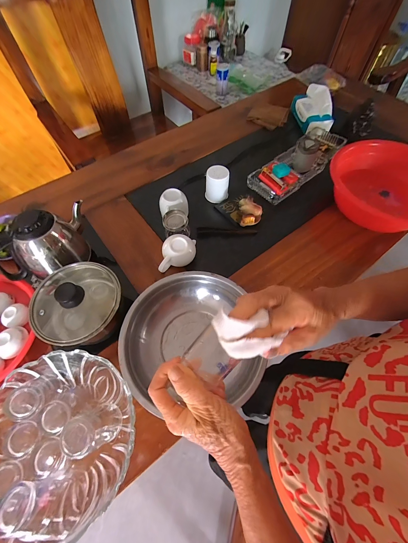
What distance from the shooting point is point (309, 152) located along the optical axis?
672 millimetres

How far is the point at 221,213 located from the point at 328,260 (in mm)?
304

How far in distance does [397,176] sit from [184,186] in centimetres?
60.2

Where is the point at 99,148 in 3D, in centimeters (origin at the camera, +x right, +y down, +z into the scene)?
(-56.2, -65.9, 125.6)

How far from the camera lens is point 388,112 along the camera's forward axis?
83.2cm

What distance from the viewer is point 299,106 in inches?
32.51

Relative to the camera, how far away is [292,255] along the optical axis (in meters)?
0.58

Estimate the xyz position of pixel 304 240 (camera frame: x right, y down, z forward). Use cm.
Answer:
(25.8, -7.9, 59.9)

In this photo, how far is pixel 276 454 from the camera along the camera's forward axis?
333 millimetres

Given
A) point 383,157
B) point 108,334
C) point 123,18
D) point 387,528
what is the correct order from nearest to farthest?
point 387,528 < point 108,334 < point 383,157 < point 123,18

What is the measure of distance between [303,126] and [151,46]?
35.72 inches

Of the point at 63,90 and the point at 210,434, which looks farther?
the point at 63,90

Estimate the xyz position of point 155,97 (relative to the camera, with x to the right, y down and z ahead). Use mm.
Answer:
(-278, -1001, 1343)

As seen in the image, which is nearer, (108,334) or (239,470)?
(239,470)

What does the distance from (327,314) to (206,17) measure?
5.967ft

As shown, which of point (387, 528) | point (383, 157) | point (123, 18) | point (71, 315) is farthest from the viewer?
point (123, 18)

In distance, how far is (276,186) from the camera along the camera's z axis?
25.86 inches

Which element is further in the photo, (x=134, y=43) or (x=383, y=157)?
(x=134, y=43)

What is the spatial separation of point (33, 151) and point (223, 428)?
1.70 m

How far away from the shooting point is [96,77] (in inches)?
43.62

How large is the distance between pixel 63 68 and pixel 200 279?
1.42 metres

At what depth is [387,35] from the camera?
1.76 m

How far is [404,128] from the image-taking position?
848mm
